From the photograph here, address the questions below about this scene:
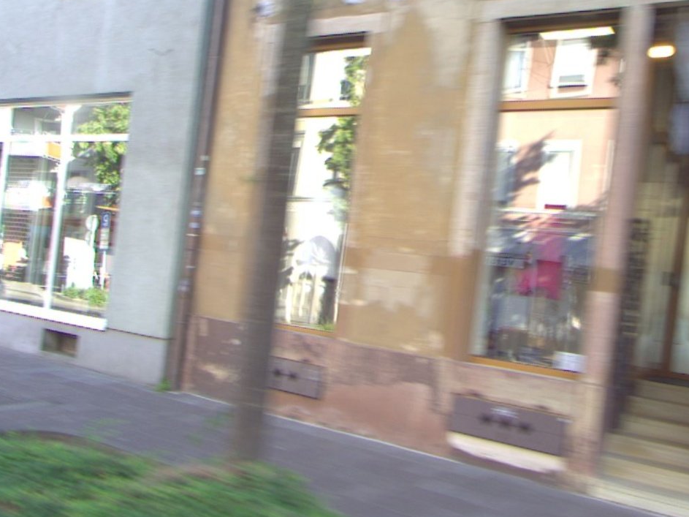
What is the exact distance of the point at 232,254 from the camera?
314 inches

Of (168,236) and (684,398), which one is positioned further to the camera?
(168,236)

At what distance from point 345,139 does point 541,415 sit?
18.0 ft

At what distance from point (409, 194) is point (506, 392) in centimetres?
199

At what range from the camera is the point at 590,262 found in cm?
673

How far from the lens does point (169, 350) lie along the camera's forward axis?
27.1 feet

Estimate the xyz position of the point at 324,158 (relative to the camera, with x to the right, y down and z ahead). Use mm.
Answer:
(-256, -1274, 9776)

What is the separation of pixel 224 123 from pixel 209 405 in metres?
3.01

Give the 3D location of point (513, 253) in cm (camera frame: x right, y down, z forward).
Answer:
(343, -9, 1446)

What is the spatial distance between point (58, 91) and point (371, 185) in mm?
4979

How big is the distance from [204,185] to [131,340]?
77.8 inches

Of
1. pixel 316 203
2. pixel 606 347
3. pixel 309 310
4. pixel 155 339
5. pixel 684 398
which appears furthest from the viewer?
pixel 309 310

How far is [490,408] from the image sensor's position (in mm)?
6002

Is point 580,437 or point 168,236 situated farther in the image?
point 168,236

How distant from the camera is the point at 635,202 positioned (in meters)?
5.97

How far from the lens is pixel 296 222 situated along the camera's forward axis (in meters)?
3.64

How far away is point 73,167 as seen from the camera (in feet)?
39.5

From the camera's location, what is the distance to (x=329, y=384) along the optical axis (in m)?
7.02

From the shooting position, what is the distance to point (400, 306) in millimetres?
6703

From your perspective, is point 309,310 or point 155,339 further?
point 309,310

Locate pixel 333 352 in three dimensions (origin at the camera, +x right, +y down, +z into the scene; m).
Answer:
(-0.10, 0.88, 7.03)

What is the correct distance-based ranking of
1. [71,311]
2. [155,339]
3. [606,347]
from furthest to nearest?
[71,311] > [155,339] > [606,347]

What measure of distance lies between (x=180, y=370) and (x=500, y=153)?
414 cm
